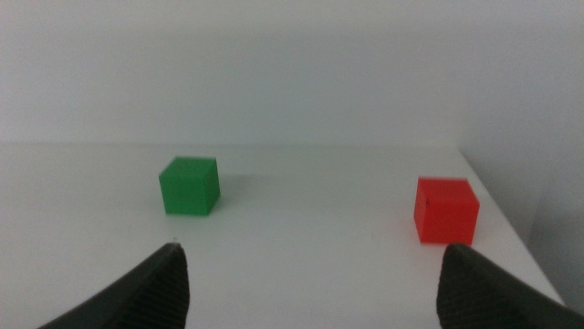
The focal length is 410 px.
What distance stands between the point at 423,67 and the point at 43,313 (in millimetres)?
533

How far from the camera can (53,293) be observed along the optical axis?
36.5cm

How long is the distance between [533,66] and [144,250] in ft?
1.835

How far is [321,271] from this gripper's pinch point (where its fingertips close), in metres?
0.283

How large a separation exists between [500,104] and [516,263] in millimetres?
291

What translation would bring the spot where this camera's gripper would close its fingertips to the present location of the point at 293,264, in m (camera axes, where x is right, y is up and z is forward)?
(-0.006, -0.066, 0.283)

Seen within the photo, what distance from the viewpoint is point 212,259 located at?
1.340ft

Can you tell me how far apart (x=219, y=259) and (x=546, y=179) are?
54.2 cm

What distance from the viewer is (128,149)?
618 mm

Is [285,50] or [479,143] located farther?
[479,143]

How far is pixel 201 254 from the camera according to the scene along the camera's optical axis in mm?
414

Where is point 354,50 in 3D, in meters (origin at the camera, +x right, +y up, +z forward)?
(0.088, 0.159, 0.583)

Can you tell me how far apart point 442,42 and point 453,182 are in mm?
237

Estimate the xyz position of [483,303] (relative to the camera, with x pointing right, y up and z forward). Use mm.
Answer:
(44, -32, 95)

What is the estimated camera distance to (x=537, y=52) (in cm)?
57.2

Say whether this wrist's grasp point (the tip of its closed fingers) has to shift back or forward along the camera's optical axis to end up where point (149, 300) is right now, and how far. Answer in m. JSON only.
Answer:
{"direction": "back", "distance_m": 0.029}

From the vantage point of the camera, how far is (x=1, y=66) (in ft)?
2.028

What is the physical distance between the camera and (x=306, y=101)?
0.620 metres

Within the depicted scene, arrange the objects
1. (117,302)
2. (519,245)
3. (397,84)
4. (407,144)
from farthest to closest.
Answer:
(407,144), (397,84), (519,245), (117,302)

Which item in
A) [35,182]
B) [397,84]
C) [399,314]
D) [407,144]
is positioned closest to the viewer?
[399,314]

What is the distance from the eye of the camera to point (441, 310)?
0.118 metres

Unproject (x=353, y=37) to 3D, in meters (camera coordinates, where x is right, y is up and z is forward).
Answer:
(0.085, 0.175, 0.576)

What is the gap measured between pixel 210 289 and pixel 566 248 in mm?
532

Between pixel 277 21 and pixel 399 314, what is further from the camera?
pixel 277 21

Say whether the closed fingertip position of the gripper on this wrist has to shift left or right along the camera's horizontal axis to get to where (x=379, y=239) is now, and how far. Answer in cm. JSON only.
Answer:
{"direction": "right", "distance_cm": 8.5}

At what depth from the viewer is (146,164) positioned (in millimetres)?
582
